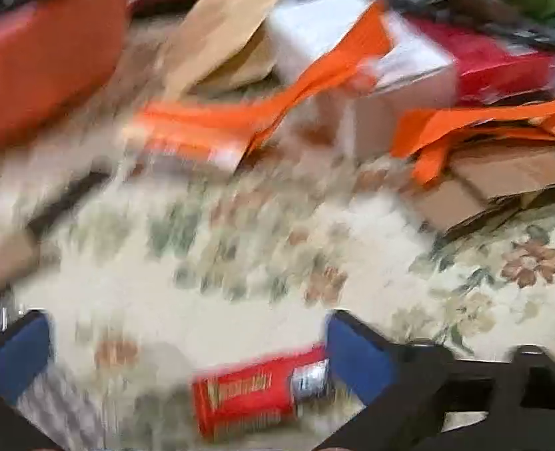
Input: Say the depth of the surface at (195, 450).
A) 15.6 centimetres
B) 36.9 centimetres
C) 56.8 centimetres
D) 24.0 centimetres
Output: A)
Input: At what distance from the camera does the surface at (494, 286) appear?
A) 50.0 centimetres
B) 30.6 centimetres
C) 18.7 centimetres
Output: C)
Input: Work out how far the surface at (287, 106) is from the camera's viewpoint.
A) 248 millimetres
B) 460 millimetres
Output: A)
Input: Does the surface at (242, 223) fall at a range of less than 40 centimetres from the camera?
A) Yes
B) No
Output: A)
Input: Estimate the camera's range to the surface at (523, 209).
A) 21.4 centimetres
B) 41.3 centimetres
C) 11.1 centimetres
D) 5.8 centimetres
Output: A)
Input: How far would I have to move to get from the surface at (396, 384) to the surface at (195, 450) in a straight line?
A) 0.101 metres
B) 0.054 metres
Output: A)
